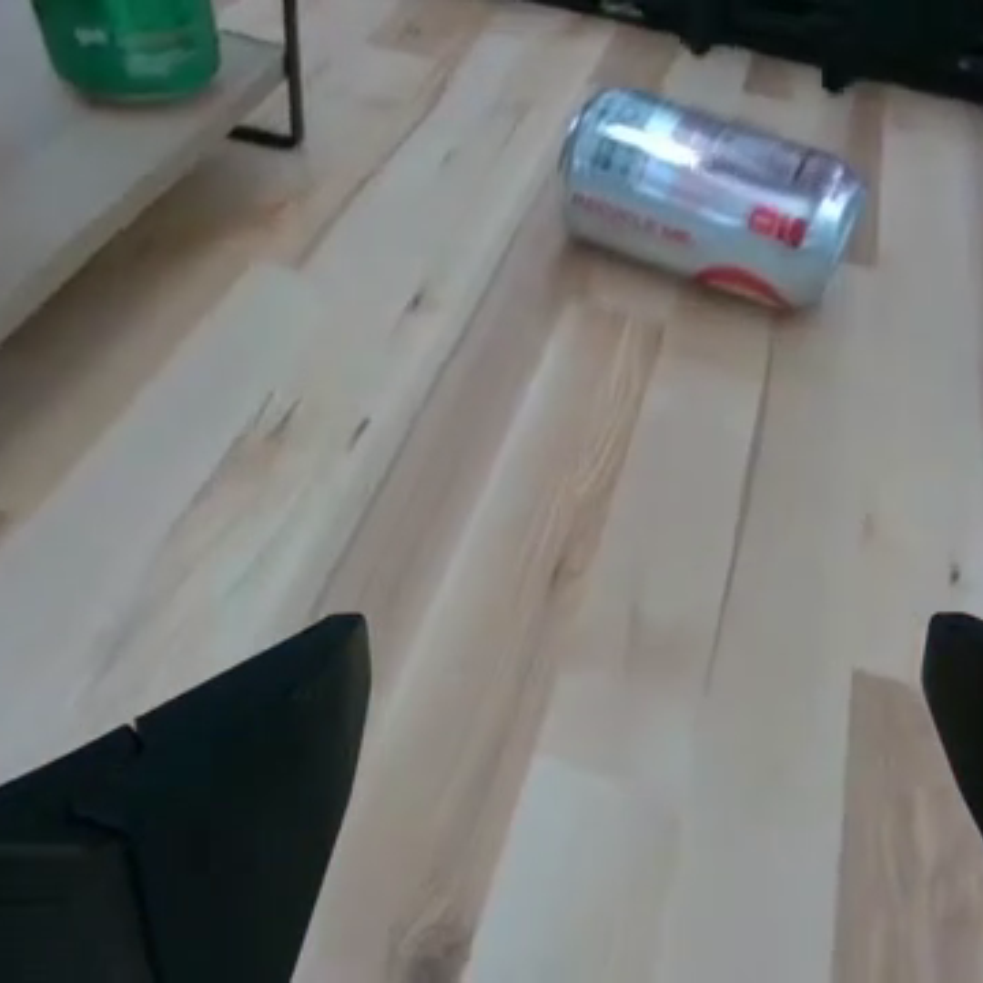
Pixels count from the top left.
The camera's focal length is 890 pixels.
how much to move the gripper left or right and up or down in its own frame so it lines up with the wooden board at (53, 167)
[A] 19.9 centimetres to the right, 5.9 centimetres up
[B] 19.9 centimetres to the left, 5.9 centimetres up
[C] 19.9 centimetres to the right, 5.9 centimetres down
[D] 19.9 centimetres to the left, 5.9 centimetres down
[B]
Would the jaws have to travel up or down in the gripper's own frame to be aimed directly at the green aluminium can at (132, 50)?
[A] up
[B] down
[A]
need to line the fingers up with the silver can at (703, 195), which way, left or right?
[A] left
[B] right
[B]
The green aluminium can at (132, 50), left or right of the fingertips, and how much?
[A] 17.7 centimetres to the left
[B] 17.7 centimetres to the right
[A]
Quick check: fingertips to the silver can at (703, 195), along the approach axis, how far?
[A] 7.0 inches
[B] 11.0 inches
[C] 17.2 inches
[B]
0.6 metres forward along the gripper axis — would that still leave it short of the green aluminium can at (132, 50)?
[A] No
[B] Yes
[A]
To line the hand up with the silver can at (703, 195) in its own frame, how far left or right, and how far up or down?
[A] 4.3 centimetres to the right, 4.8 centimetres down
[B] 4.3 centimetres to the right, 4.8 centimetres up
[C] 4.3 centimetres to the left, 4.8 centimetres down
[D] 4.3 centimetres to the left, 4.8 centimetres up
[B]
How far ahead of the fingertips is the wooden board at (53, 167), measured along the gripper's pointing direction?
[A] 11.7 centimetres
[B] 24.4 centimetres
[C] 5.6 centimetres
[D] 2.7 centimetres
[B]
